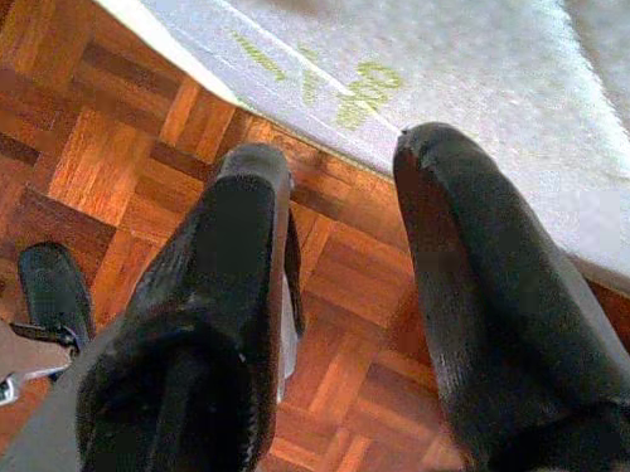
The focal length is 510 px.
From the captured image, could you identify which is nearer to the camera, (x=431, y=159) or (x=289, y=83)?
(x=431, y=159)

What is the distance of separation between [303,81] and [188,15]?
0.063 meters

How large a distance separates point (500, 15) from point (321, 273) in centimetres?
62.2

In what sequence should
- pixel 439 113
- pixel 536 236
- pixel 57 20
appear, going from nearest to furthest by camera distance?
pixel 536 236
pixel 439 113
pixel 57 20

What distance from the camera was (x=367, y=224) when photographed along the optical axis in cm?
68.9

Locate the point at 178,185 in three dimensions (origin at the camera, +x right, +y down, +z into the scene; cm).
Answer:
(-18.1, -6.7, 68.4)

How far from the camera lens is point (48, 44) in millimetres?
657

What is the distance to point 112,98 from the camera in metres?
0.667

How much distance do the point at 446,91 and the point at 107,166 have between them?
0.629 m

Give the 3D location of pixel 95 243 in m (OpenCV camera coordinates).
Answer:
(-0.297, 0.010, 0.705)

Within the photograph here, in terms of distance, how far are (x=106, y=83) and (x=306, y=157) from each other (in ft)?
0.908

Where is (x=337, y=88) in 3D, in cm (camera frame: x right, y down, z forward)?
(1.0, -6.4, 21.7)

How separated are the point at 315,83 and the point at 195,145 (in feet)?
1.524

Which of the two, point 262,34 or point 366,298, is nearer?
point 262,34

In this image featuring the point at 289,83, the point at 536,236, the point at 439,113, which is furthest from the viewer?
the point at 289,83

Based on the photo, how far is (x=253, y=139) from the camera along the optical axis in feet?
2.195

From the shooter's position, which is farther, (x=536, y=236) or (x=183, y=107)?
(x=183, y=107)

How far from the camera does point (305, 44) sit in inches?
6.63

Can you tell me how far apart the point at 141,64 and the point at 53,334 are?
13.67 inches

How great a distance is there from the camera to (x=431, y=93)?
0.149 meters

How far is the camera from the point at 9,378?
1.608 feet

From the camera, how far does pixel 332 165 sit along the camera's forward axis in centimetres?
67.4

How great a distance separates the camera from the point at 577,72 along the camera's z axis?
9.6cm
